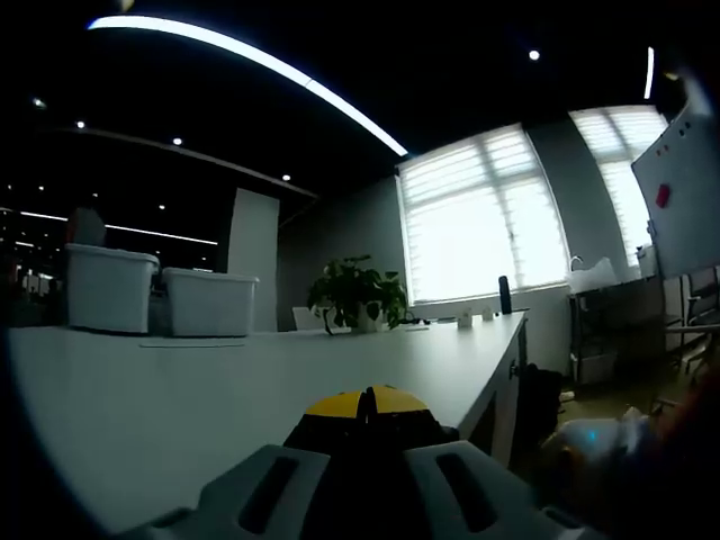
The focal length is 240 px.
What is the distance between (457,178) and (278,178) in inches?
88.73

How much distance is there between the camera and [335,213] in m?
3.25

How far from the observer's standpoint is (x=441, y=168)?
239.9 centimetres

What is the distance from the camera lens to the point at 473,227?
2.12 m

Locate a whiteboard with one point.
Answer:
[681, 191]

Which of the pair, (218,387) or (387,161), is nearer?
(218,387)

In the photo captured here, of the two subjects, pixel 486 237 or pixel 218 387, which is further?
pixel 486 237

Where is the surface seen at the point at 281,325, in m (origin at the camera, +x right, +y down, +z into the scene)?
(-1.362, 0.910, 3.529)

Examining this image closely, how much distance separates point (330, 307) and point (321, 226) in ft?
8.67

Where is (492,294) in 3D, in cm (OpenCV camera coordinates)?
(112.6, 22.8, 190.2)

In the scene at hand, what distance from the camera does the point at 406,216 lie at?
2591 mm

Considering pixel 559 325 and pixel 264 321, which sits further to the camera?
pixel 264 321

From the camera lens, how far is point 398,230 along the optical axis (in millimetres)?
2574

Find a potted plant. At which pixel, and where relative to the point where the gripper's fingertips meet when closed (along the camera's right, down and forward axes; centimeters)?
(358,296), offset (-3.1, 5.6, 78.5)

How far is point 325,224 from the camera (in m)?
3.34

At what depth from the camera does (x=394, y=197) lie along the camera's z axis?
8.791 feet

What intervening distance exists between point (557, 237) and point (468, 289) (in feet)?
3.34

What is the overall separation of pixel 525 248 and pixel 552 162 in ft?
3.27

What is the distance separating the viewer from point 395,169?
2760mm
